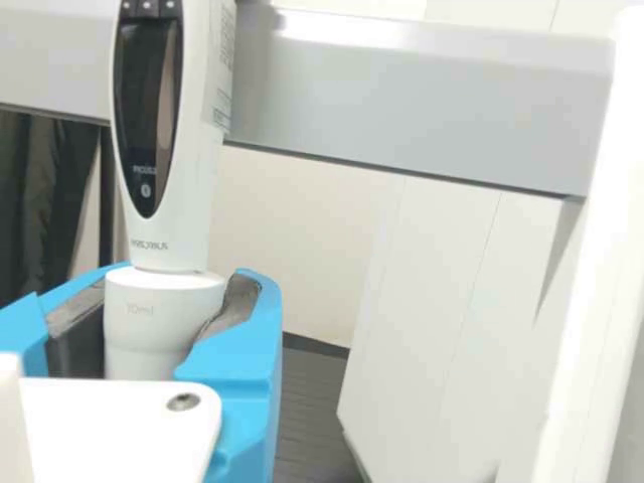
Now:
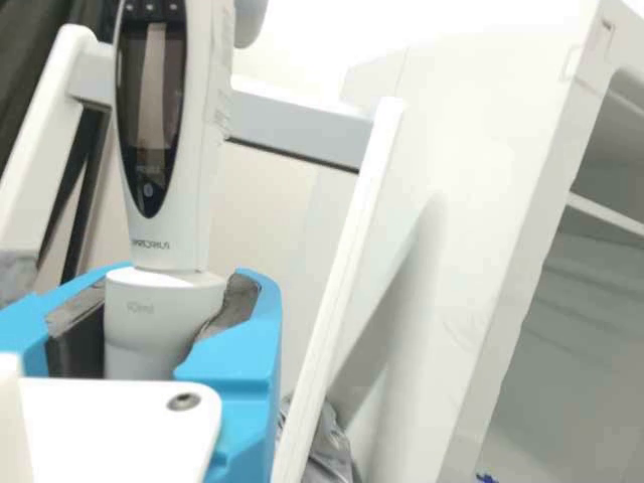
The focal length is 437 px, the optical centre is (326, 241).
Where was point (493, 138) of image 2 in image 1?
out of view
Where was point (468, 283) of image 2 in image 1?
out of view
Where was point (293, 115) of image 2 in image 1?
[406, 80]
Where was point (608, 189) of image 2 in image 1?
out of view
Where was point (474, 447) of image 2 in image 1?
out of view
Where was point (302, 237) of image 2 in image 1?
[382, 236]
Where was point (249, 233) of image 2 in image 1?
[298, 201]
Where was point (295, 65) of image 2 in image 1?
out of view
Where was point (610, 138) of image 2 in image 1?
out of view
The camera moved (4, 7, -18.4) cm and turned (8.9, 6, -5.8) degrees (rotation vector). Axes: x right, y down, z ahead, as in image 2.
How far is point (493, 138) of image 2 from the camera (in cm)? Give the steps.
In image 1: out of view, so can't triangulate
Depth by eye ≈ 32.4 cm
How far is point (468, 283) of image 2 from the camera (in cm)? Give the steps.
In image 1: out of view, so can't triangulate
Depth by eye ≈ 31.3 cm
